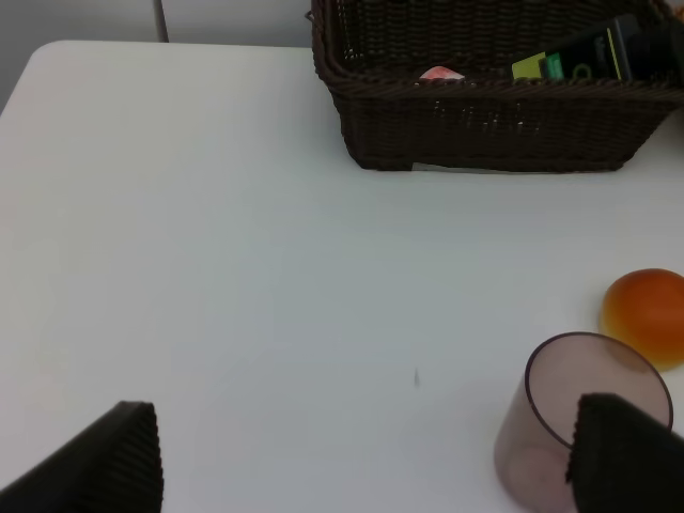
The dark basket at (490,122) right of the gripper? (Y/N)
Y.
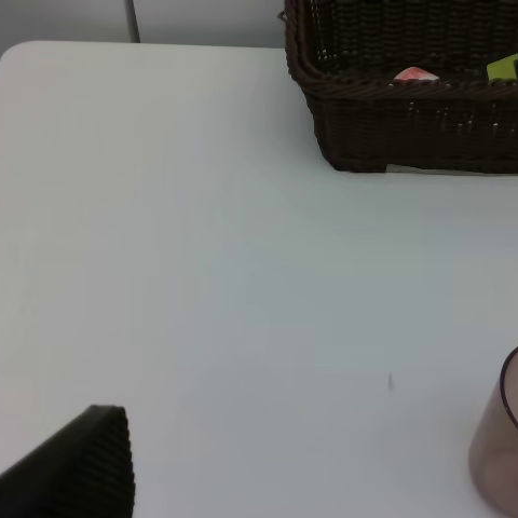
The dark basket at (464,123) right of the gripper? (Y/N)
Y.
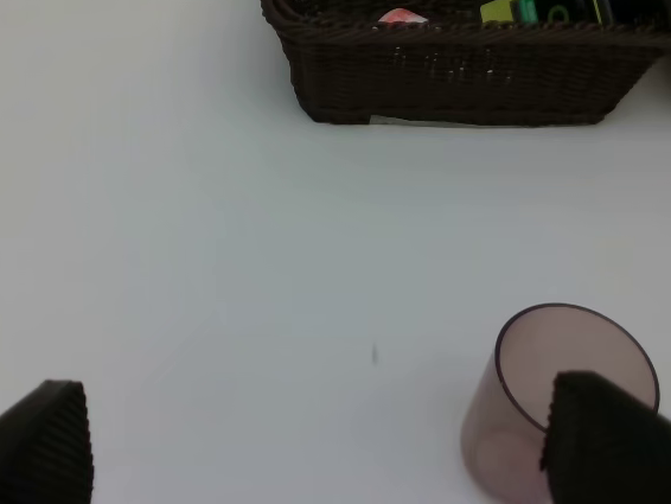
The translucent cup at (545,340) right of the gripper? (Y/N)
Y.
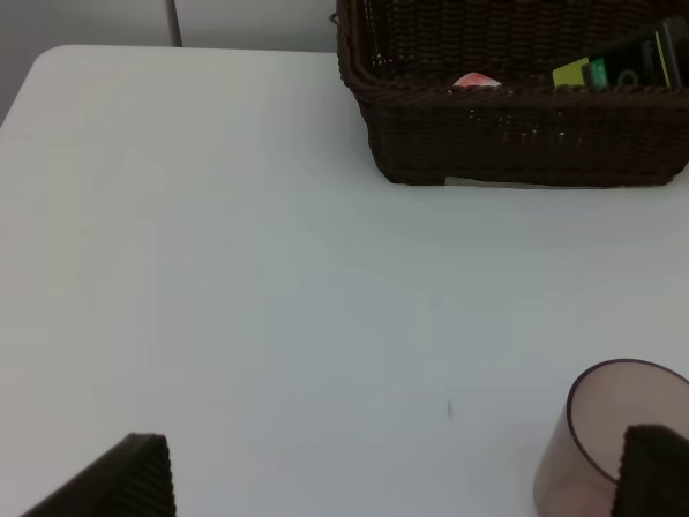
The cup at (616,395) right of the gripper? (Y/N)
Y.
